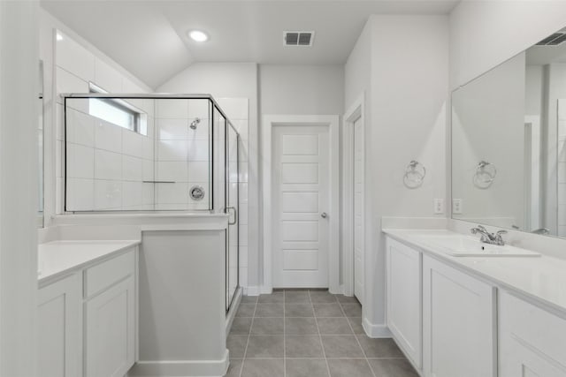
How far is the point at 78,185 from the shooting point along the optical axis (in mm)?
1899

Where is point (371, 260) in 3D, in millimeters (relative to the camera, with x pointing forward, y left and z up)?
(2283, -740, -604)

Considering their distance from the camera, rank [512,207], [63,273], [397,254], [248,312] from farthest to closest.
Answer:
[248,312] → [397,254] → [512,207] → [63,273]

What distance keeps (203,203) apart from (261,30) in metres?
1.73

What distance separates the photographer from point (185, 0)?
7.21ft

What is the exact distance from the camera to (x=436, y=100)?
2.28 m

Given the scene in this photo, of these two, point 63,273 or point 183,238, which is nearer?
point 63,273

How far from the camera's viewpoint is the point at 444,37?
2.29 meters

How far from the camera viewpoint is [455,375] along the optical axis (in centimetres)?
135

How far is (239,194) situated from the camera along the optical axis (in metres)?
3.08

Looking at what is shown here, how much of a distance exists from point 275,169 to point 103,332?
231 cm

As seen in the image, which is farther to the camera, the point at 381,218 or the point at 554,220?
the point at 381,218

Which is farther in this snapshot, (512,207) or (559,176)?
(512,207)

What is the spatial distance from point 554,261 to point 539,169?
484 millimetres

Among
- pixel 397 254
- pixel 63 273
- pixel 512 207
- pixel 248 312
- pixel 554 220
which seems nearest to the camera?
pixel 63 273

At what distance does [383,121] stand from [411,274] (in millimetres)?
1213

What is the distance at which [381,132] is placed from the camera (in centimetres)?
227

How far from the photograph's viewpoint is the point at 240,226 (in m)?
3.11

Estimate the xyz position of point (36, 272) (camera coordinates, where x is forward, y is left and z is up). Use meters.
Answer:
(0.34, 0.31, -0.11)

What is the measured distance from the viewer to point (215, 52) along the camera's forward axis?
2.96m

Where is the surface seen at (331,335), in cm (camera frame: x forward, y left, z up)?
(231, -41, -124)

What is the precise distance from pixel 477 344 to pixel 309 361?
1160 millimetres

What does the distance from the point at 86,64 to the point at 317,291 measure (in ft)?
10.2
